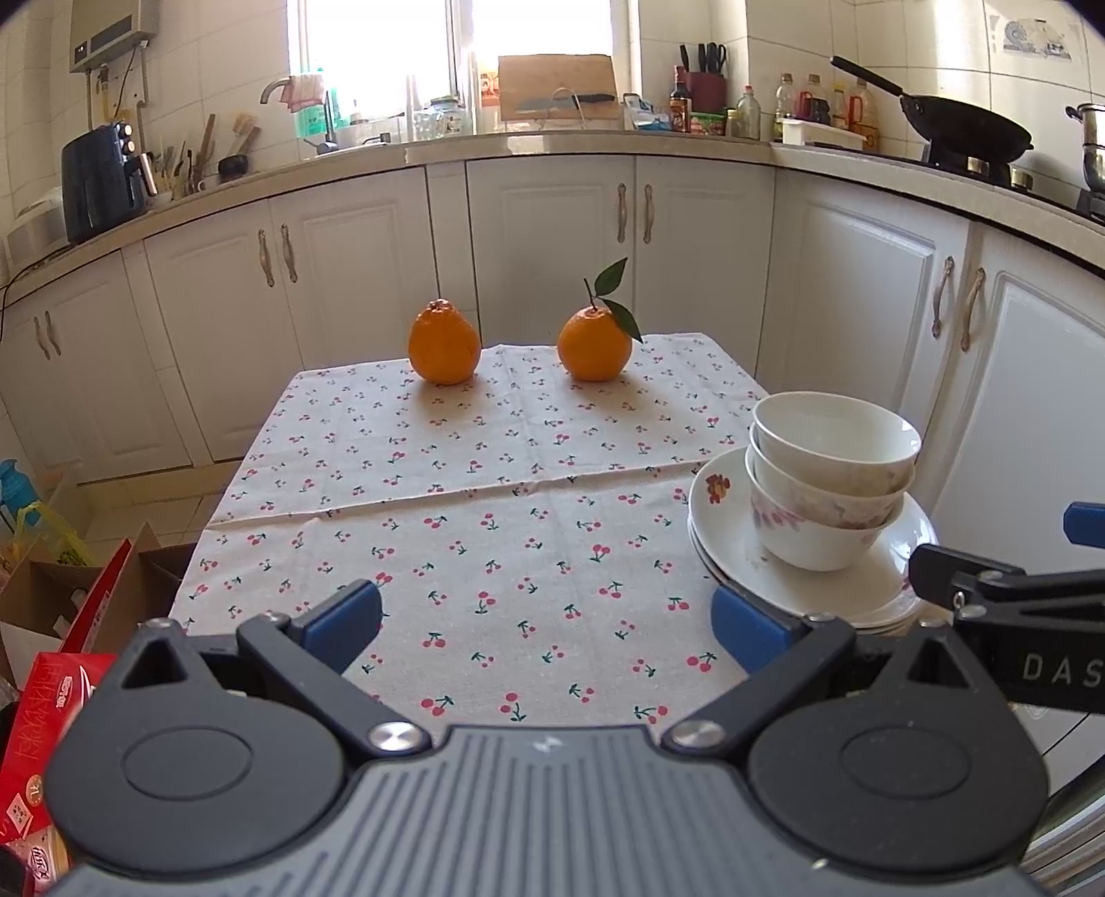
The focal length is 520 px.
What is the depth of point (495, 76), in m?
1.235
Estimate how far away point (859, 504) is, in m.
0.242
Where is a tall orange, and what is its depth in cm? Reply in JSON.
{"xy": [443, 347], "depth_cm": 54.0}
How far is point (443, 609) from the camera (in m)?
0.317
